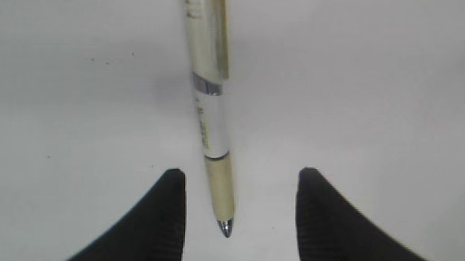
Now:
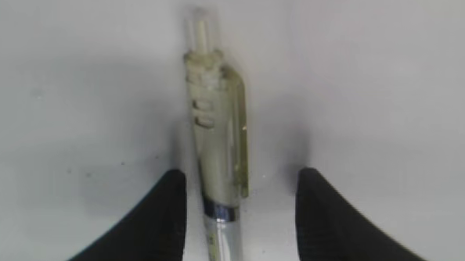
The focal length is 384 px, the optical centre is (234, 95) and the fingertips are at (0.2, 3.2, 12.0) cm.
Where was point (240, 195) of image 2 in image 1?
[223, 78]
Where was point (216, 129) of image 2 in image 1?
[203, 20]
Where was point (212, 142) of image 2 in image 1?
[200, 30]
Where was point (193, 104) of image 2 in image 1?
[185, 0]
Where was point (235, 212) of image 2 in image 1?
[219, 89]
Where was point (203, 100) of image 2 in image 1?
out of view
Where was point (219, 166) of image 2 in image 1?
[205, 50]
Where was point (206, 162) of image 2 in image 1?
[195, 46]
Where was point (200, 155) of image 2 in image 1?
[190, 39]
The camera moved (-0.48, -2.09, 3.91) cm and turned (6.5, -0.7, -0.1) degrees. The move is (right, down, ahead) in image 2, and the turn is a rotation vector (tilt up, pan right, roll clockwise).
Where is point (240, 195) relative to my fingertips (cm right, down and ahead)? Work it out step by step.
Match in image 1: (223, 78)
Lens distortion: small
Corrected for the turn = (223, 78) rotated by (-6.5, 0.7, 0.1) degrees = (228, 122)
Parallax in y = 122 - 195 = -73 px
Pixels from centre = 122 - 95 = 27 px
Depth = (focal length * move down - pixels from centre * move ahead) / parallax = (384 * (-2.09) - 27 * 3.91) / (-73) = (-802.56 - 105.57) / (-73) = -908.13 / (-73) = 12.4 cm
Right of the camera = (x - centre x) * depth / focal length = (240 - 234) * 12.4 / 384 = 0.2 cm
Down from the camera = (y - centre y) * depth / focal length = (195 - 95) * 12.4 / 384 = 3.2 cm
From the fingertips = (right, down, depth) - fingertips = (0.2, 3.2, 12.4) - (0.2, 3.2, 12.0) = (0.0, 0.0, 0.4) cm
Between the fingers? yes
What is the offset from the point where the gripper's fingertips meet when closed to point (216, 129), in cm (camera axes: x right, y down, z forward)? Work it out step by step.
Match in image 1: (203, 20)
Lens distortion: small
Corrected for the turn = (203, 20) rotated by (-6.5, 0.7, 0.1) degrees = (208, 64)
Parallax in y = 64 - 129 = -65 px
Pixels from centre = 64 - 95 = -31 px
Depth = (focal length * move down - pixels from centre * move ahead) / parallax = (384 * (-2.09) - (-31) * 3.91) / (-65) = (-802.56 - (-121.21)) / (-65) = -681.35 / (-65) = 10.5 cm
Right of the camera = (x - centre x) * depth / focal length = (216 - 234) * 10.5 / 384 = -0.5 cm
Down from the camera = (y - centre y) * depth / focal length = (129 - 95) * 10.5 / 384 = 0.9 cm
From the fingertips = (right, down, depth) - fingertips = (-0.5, 0.9, 10.5) - (0.2, 3.2, 12.0) = (-0.7, -2.3, -1.5) cm
Between the fingers? no
